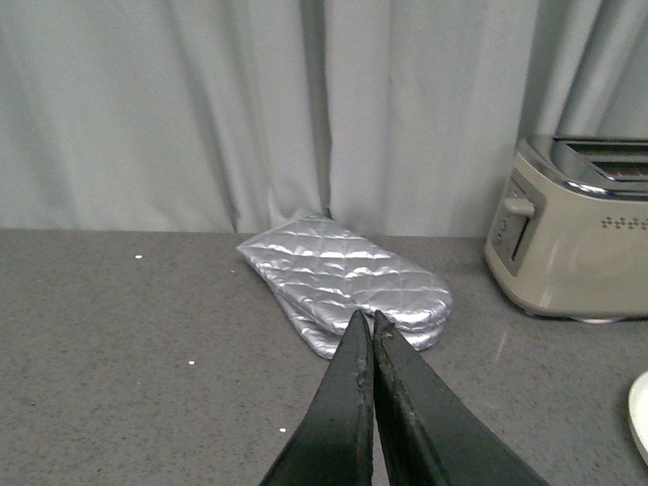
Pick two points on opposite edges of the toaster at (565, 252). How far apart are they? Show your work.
True size ≈ 22.9 cm
Opposite edges: (565, 138), (565, 316)
Size in pixels = 316 - 138 = 178 px
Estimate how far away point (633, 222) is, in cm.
40.8
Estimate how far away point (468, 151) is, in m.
0.57
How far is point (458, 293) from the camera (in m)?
0.55
